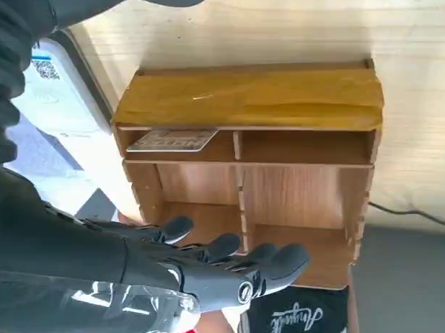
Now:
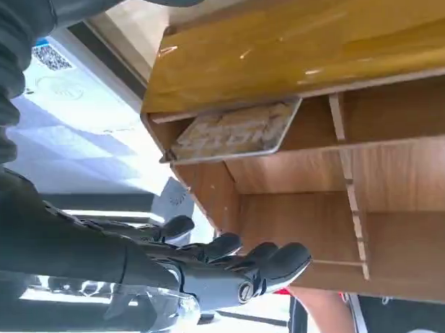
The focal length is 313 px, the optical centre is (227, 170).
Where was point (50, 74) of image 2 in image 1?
[38, 81]
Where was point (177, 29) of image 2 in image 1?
[144, 73]
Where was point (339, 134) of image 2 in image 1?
[237, 156]
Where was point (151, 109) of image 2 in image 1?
[120, 120]
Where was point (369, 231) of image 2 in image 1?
[254, 236]
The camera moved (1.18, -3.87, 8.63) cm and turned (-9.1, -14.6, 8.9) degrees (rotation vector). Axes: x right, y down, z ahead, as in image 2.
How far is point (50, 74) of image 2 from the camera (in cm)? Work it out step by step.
Same point in image 1: (38, 81)
Lens distortion: small
With the camera's turn undone = (38, 81) rotated by (9.1, 14.6, -8.9) degrees = (114, 61)
Parallax in x = 114 - 50 = 64 px
Pixels from centre = 114 - 227 = -113 px
Depth = (focal length * move right - pixels from centre * move ahead) / parallax = (313 * 1.18 - (-113) * 8.63) / 64 = (369.34 - (-975.19)) / 64 = 1344.53 / 64 = 21.0 cm
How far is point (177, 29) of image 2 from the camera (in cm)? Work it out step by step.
Same point in image 1: (144, 73)
Lens distortion: small
With the camera's turn undone = (144, 73) rotated by (9.1, 14.6, -8.9) degrees = (205, 29)
Parallax in x = 205 - 177 = 28 px
Pixels from centre = 205 - 227 = -22 px
Depth = (focal length * move right - pixels from centre * move ahead) / parallax = (313 * 1.18 - (-22) * 8.63) / 28 = (369.34 - (-189.86)) / 28 = 559.2 / 28 = 20.0 cm
